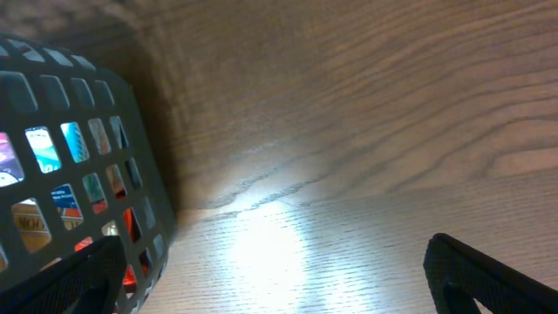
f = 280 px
how far away is the surface at column 494, row 115 from the surface at column 176, row 255
1: 23 centimeters
2: 47 centimeters
3: 33 centimeters
=> 3
Which is the more distant of the surface at column 494, row 115 and the surface at column 364, row 235?
1: the surface at column 364, row 235
2: the surface at column 494, row 115
=> 1
I'm wondering how far the surface at column 364, row 235 is from the surface at column 233, row 240.
1: 7 centimeters
2: 26 centimeters
3: 13 centimeters
4: 3 centimeters
=> 3
Who is nearer to the camera, the surface at column 176, row 255 or the surface at column 132, row 164?
1: the surface at column 176, row 255
2: the surface at column 132, row 164
=> 2
